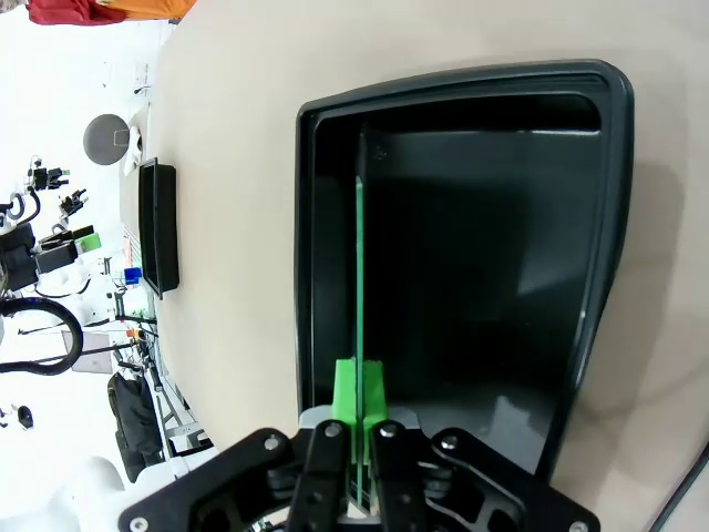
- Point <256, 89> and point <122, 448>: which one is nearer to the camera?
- point <256, 89>
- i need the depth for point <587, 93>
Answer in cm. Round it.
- approximately 8 cm
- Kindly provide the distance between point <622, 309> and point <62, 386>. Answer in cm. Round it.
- approximately 318 cm
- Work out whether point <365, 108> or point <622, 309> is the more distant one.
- point <365, 108>
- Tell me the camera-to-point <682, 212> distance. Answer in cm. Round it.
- approximately 8 cm
